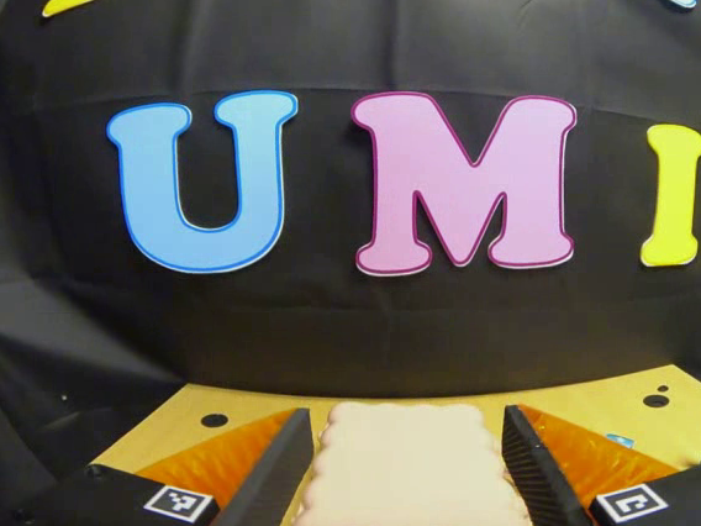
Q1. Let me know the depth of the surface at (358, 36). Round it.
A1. I'd estimate 54 cm.

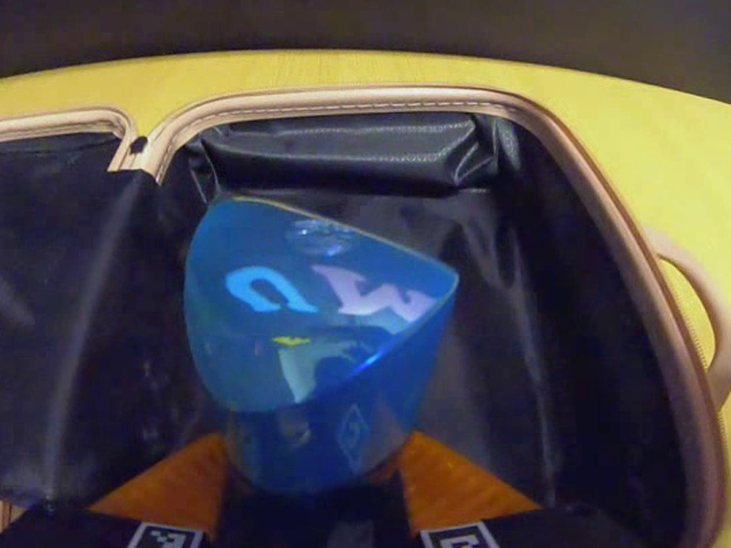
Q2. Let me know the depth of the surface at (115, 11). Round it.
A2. I'd estimate 31 cm.

